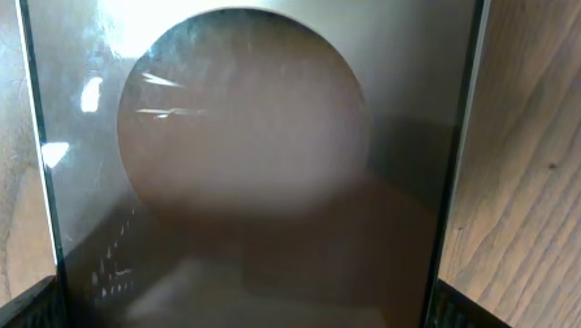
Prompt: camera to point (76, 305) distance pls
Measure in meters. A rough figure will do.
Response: approximately 0.09 m

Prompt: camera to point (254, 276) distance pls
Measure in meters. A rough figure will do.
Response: approximately 0.09 m

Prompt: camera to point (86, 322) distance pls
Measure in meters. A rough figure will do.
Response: approximately 0.09 m

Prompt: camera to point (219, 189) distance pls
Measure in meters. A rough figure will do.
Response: approximately 0.08 m

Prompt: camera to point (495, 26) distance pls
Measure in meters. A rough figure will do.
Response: approximately 0.19 m

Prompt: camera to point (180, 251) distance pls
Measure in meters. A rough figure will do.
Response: approximately 0.08 m

